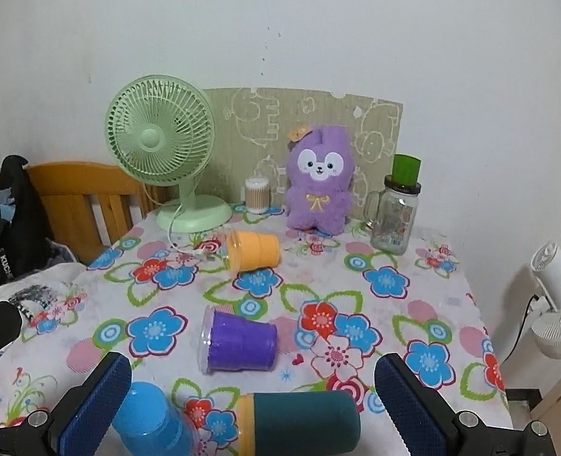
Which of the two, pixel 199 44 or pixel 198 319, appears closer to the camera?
pixel 198 319

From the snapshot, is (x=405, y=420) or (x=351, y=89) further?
(x=351, y=89)

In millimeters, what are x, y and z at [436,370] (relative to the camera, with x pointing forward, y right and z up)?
(311, 208, -173)

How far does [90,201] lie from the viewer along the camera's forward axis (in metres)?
0.809

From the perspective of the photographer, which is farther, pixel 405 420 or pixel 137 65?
pixel 137 65

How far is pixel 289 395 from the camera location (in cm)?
23.3

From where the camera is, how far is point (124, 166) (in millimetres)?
516

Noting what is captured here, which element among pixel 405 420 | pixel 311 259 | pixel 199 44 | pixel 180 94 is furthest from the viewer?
pixel 199 44

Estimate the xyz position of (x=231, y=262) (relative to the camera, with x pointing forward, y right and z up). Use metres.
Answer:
(0.486, -0.082, -0.058)

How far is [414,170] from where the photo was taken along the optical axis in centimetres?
48.6

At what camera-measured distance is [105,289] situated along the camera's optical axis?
1.378 feet

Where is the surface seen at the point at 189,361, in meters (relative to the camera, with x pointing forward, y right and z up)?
(0.315, -0.108, -0.158)

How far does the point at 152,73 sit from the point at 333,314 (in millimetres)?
672

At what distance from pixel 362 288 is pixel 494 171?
468mm

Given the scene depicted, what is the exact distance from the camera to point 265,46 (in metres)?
0.554

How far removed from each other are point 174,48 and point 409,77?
524 mm

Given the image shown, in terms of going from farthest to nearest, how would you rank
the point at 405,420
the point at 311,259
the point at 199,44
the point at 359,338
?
the point at 199,44, the point at 311,259, the point at 359,338, the point at 405,420

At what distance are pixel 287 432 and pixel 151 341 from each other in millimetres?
226

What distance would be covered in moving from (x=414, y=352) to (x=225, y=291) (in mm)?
290

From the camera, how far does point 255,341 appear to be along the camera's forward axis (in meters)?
0.288

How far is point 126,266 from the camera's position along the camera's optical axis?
48.0 cm

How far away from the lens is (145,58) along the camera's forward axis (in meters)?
0.591

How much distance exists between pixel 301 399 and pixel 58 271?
0.748m
